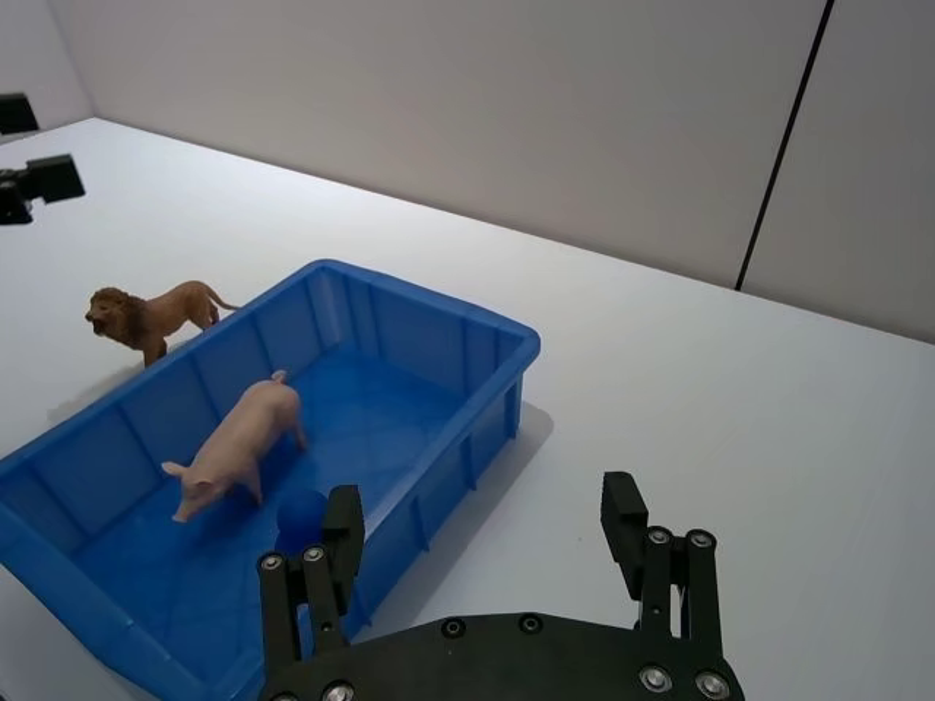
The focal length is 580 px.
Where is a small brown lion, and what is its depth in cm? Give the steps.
Position in the image: (145, 316)
Edge pixels: (108, 338), (199, 280)
Size in the image = sqrt((199 - 108)**2 + (338 - 280)**2) = 108 px
True size ~ 7.4 cm
Distance from the camera = focal length * true size / size in the image = 580 * 7.4 / 108 = 39.7 cm
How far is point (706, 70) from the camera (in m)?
0.414
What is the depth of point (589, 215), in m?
0.532
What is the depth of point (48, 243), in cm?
58.6
